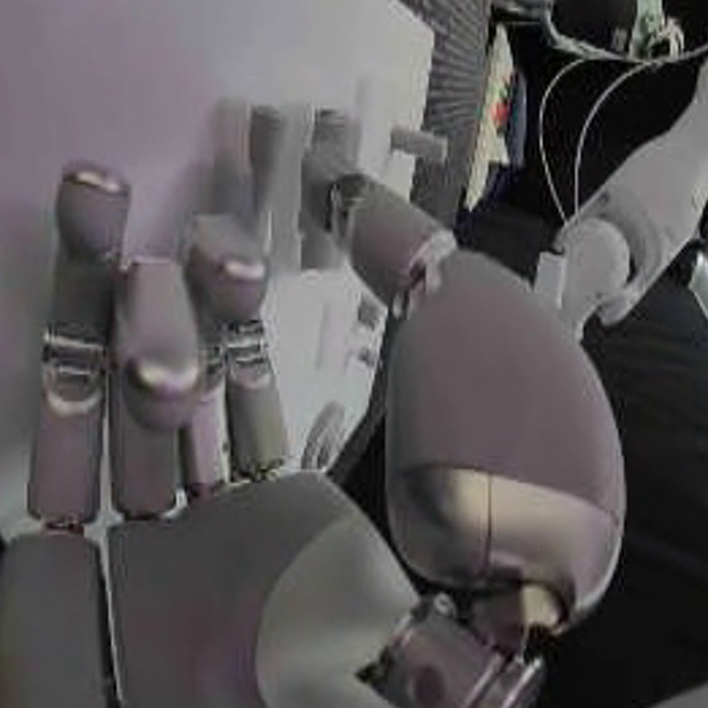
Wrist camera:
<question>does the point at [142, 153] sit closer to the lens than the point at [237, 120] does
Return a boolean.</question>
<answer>True</answer>
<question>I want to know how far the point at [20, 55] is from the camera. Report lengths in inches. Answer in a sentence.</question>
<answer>The distance from the camera to the point at [20, 55] is 1.9 in.</answer>
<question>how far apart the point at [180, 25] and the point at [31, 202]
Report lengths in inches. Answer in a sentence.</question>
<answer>Measured in 3D, the distance from the point at [180, 25] to the point at [31, 202] is 2.6 in.</answer>
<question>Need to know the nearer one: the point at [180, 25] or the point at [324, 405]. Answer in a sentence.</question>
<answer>From the camera's viewpoint, the closer of the point at [180, 25] and the point at [324, 405] is the point at [180, 25].</answer>
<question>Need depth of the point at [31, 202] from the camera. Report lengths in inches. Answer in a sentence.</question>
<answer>The range from the camera to the point at [31, 202] is 2.7 in.</answer>
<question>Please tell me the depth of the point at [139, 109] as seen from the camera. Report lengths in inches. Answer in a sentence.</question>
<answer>The scene depth at the point at [139, 109] is 3.4 in.</answer>
